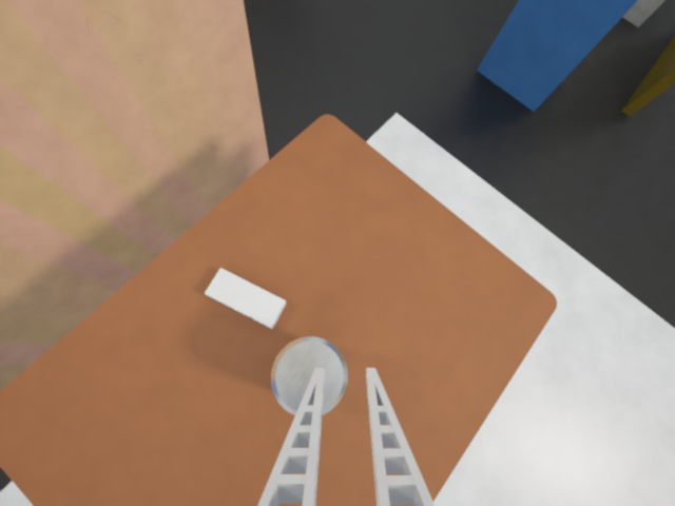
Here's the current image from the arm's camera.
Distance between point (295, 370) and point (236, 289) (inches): 6.1
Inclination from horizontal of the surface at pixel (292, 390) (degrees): 0
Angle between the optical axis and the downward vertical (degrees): 18
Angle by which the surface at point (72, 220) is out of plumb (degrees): 0
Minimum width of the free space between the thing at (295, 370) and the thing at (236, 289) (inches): 1.3
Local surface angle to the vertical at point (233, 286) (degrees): 90
